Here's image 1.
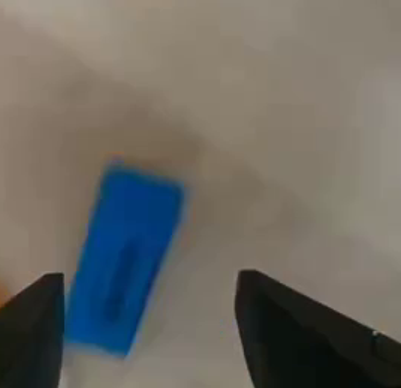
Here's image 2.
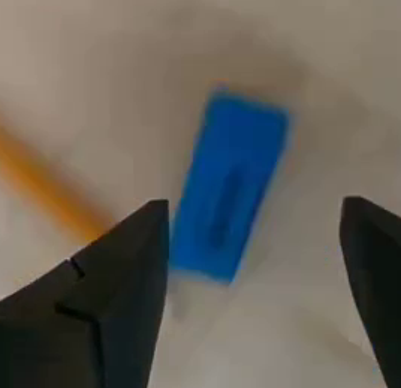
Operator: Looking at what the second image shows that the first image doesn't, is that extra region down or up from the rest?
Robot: Down
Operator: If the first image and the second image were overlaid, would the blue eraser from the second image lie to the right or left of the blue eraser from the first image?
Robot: Right
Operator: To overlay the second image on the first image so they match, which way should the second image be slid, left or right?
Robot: Left
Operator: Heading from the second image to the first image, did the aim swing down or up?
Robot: Up
